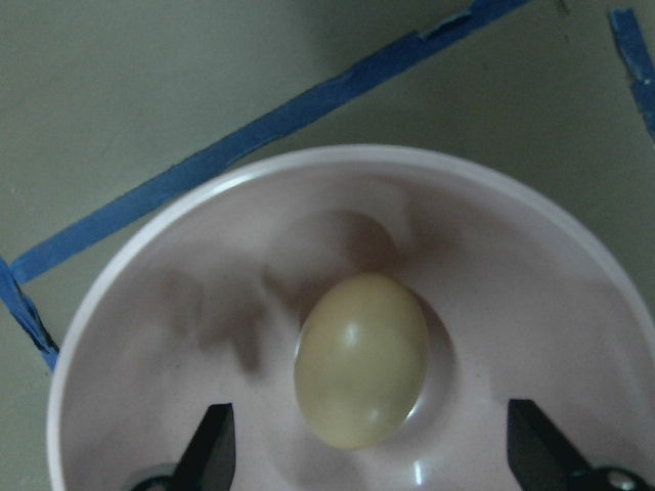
How far is the bowl seen at [187, 324] from my fingertips?
Options: 4.0 inches | 2.7 inches
2.7 inches

Does the hand have to go higher or lower in its camera image to point at the egg seen at [360, 365]?
Options: up | down
up

